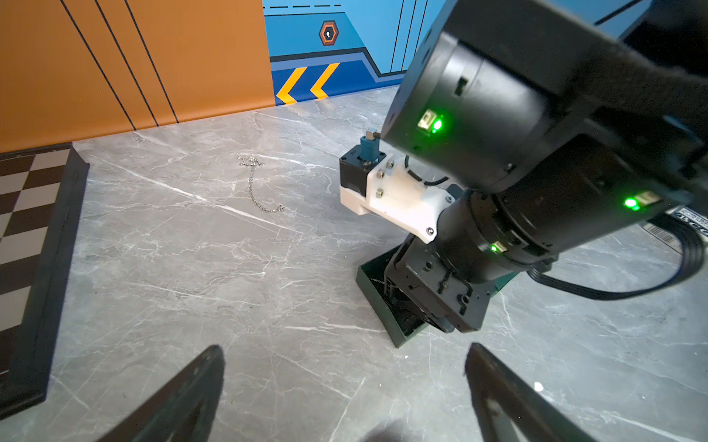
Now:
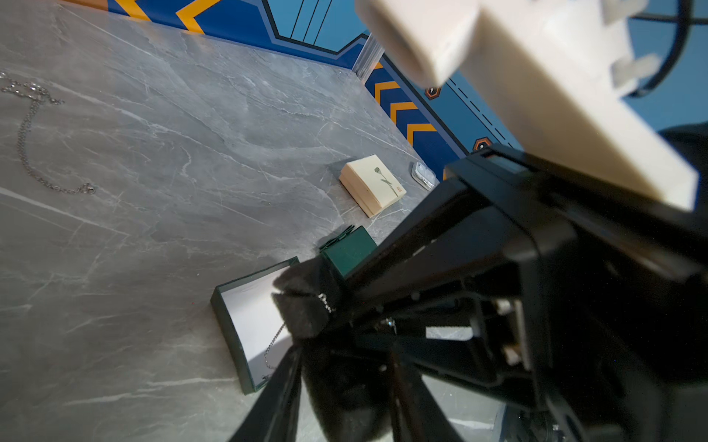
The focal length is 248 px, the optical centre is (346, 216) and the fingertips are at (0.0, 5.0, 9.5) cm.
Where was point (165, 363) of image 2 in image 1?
[333, 312]
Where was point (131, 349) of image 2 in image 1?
[313, 301]
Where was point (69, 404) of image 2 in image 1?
[287, 327]
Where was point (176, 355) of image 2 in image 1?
[339, 308]
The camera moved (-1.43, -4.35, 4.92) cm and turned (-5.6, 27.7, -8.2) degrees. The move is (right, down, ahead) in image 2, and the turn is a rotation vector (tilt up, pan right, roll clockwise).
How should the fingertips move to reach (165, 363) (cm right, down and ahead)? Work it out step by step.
In image 1: (333, 312)
Lens distortion: small
Without the rotation = (333, 312) rotated by (5.6, -27.7, 8.2) degrees = (187, 286)
Disparity in y = 286 − 363 = -77 px
Pixels from centre = 286 − 216 = 70 px
Depth = (focal length × move down − pixels from centre × move ahead) / disparity = (248 × (-4.35) − 70 × 4.92) / (-77) = (-1078.8 − 344.4) / (-77) = -1423.2 / (-77) = 18.5 cm
Right of the camera ≈ -13.5 cm
Down from the camera ≈ 10.3 cm
From the fingertips = (right, down, depth) − fingertips = (-13.5, 10.3, 18.5) − (0.0, 5.0, 9.5) = (-13.5, 5.3, 9.0) cm
Between the fingers? no
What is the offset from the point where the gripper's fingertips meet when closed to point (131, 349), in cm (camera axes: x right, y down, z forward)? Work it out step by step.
In image 1: (313, 301)
Lens distortion: small
Without the rotation = (313, 301) rotated by (5.6, -27.7, 8.2) degrees = (161, 274)
Disparity in y = 274 − 349 = -75 px
Pixels from centre = 274 − 216 = 58 px
Depth = (focal length × move down − pixels from centre × move ahead) / disparity = (248 × (-4.35) − 58 × 4.92) / (-75) = (-1078.8 − 285.36) / (-75) = -1364.16 / (-75) = 18.2 cm
Right of the camera ≈ -15.8 cm
Down from the camera ≈ 9.2 cm
From the fingertips = (right, down, depth) − fingertips = (-15.8, 9.2, 18.2) − (0.0, 5.0, 9.5) = (-15.8, 4.2, 8.7) cm
Between the fingers? no
